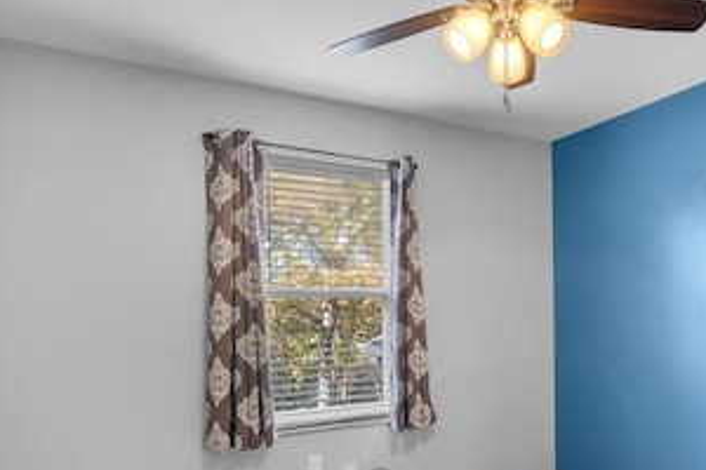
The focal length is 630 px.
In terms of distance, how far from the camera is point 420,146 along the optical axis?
400 cm

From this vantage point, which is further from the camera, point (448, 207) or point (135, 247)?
point (448, 207)

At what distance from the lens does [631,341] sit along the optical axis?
3549 mm

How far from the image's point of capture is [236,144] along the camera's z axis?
3440 mm

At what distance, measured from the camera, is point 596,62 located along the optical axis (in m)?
3.00

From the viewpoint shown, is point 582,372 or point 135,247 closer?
point 135,247

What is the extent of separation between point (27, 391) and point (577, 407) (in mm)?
3099

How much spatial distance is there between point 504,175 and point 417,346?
1367mm

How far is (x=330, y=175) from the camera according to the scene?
381 centimetres

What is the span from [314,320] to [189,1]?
1741 millimetres

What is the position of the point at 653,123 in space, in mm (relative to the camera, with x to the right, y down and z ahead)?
(1757, -650, 3531)

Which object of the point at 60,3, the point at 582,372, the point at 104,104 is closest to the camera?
the point at 60,3

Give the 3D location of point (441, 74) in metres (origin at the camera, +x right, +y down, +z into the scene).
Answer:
(0.47, -0.79, 3.26)

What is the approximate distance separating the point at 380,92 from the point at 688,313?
6.84 ft

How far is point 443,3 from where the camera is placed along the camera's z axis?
8.37 feet

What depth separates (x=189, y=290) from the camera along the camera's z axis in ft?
11.0

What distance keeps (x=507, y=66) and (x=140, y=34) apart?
1.74 meters

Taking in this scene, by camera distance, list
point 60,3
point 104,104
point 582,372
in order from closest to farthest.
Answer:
point 60,3, point 104,104, point 582,372

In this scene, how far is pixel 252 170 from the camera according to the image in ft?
11.4

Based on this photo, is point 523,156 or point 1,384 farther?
point 523,156

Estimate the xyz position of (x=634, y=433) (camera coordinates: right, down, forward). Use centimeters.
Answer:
(170, 120, 346)

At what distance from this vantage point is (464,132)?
4.16 meters

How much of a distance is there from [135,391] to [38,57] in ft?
5.13
